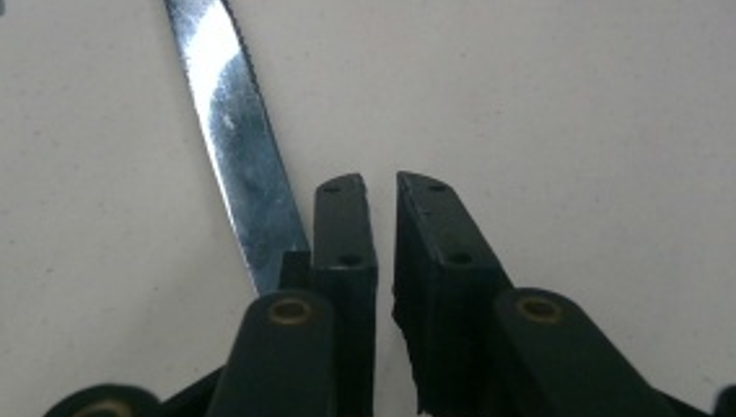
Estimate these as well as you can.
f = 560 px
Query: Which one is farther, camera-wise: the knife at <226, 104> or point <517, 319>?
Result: knife at <226, 104>
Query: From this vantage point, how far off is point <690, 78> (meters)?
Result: 0.152
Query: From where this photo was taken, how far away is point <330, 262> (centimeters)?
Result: 7.6
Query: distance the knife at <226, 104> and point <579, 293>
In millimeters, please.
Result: 90
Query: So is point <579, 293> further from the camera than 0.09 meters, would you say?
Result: yep
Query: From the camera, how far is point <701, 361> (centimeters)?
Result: 13.2
